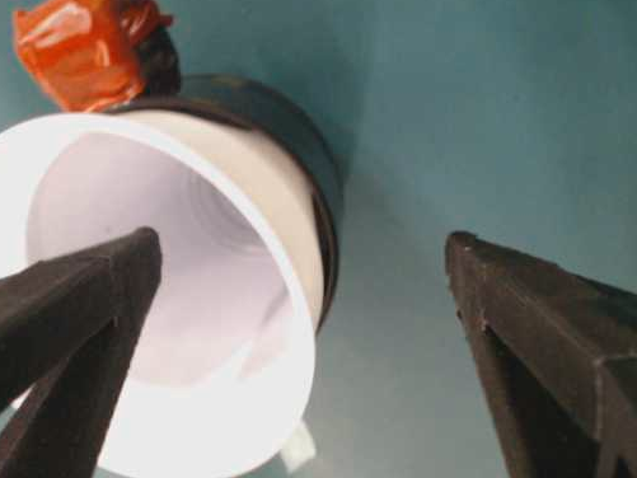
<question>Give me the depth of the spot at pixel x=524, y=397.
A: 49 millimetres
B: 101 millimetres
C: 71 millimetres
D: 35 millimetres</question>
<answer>B</answer>
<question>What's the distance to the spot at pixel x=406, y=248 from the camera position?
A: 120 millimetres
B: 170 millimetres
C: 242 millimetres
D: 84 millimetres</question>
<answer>C</answer>
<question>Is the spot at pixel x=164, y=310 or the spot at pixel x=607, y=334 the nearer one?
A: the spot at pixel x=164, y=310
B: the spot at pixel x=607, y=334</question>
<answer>B</answer>
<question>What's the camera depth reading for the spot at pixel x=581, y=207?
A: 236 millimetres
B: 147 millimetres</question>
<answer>A</answer>
